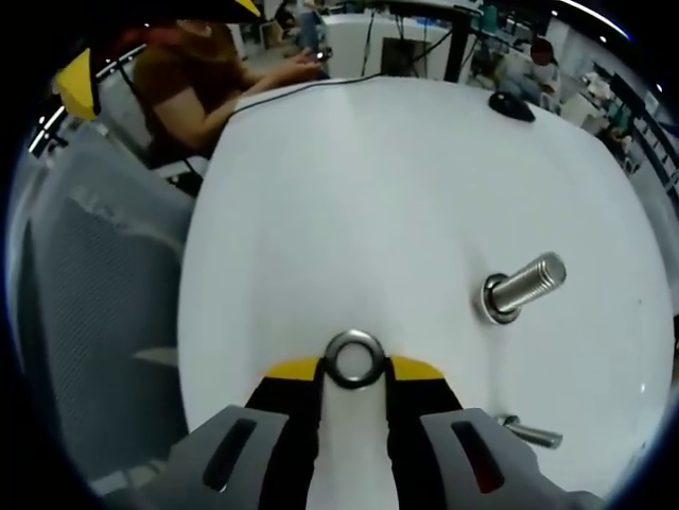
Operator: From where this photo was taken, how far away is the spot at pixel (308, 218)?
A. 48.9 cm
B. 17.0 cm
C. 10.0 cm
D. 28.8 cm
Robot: B
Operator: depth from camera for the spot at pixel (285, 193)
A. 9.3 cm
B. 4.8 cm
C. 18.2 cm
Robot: C
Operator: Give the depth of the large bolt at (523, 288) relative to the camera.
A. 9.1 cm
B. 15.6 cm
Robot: A
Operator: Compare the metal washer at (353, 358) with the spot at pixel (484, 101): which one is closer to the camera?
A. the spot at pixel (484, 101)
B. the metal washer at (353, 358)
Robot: B
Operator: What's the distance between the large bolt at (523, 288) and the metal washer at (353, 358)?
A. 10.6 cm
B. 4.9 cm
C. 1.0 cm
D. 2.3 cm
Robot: A
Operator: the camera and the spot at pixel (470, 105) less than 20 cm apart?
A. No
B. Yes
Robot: A
